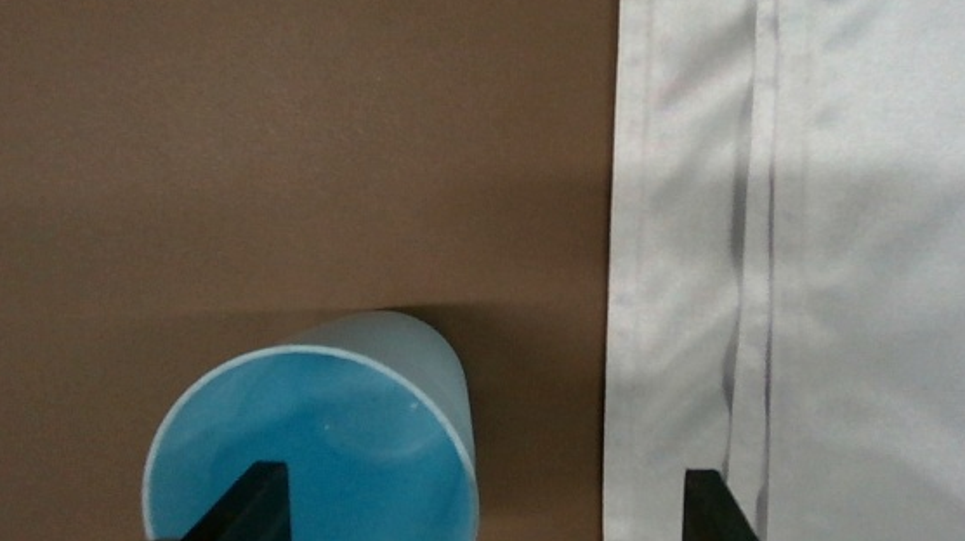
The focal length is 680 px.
Question: How far should the end effector advance along its axis to be level with the blue cup in m?
Answer: About 0.067 metres

Question: what correction lines the end effector up with the blue cup? horizontal and vertical
(in m)
Answer: 0.048 metres left, 0.002 metres up

Question: remaining gripper advance to the cloth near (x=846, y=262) in m?
Answer: About 0.066 metres

Question: What planar move lines the claw up with the cloth, no forward motion in m?
Answer: 0.117 metres right, 0.051 metres up

